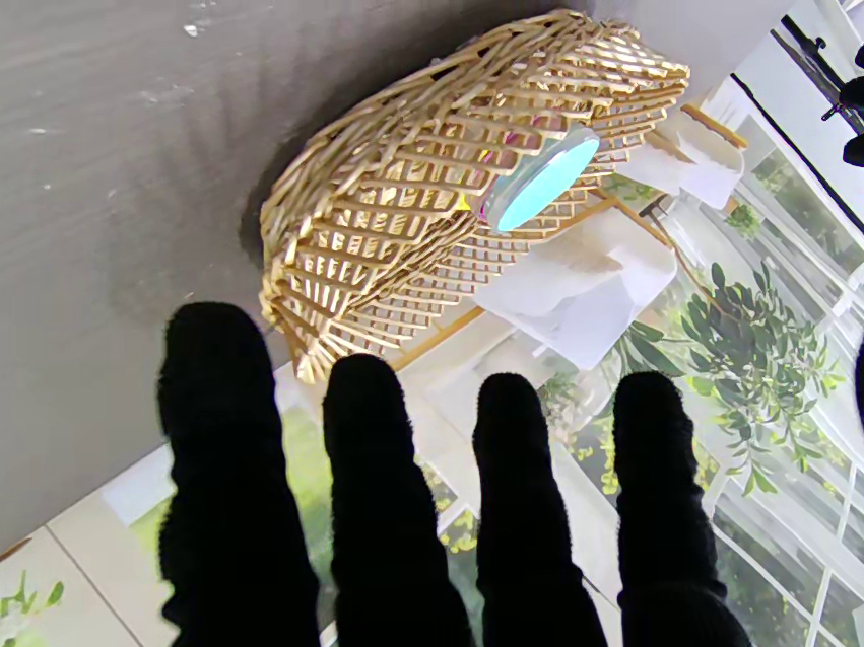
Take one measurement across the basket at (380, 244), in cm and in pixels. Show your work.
Actual size: about 25.2 cm
Edge pixels: (263, 311), (638, 35)
Apparent size = sqrt((638 - 263)^2 + (311 - 35)^2) = 466 px
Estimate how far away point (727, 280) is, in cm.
93.3
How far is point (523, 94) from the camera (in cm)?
26.4
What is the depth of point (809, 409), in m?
0.900
